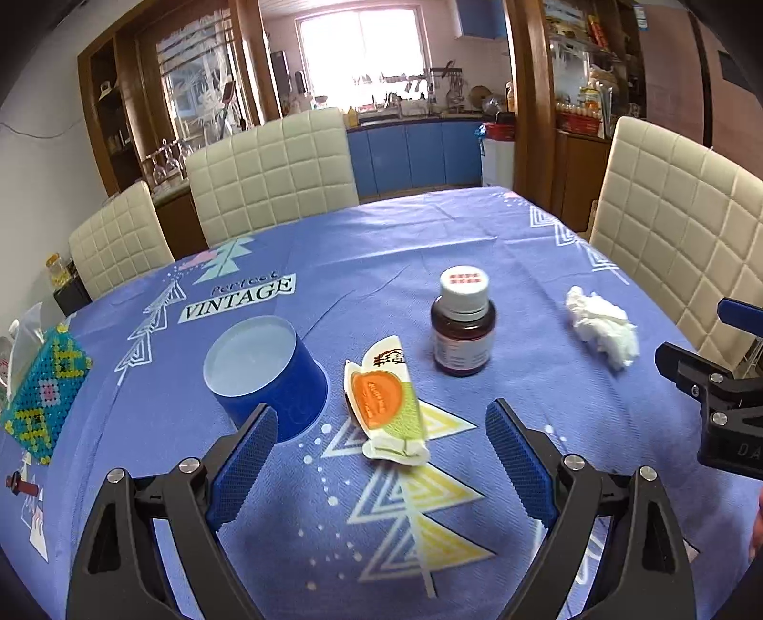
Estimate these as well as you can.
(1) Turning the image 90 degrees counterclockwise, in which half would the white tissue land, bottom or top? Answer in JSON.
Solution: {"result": "top"}
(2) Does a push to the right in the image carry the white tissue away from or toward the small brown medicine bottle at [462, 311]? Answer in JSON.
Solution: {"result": "away from"}
